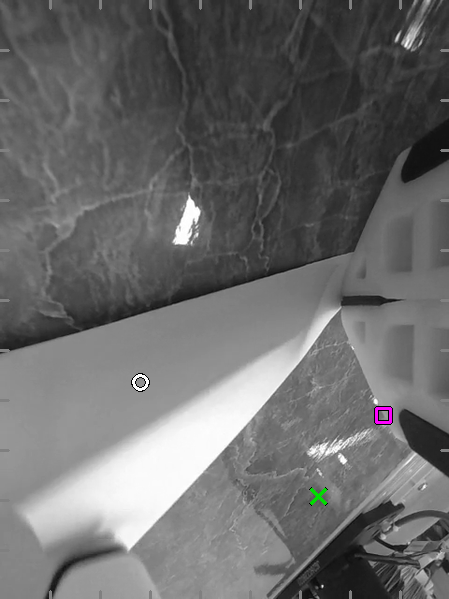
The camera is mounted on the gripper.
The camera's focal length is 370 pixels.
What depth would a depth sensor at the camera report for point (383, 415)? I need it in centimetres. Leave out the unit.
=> 17.0
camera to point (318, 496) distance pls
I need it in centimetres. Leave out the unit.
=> 21.0
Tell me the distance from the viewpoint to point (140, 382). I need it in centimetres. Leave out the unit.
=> 7.2
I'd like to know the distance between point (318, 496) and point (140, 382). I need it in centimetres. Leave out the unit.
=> 18.4
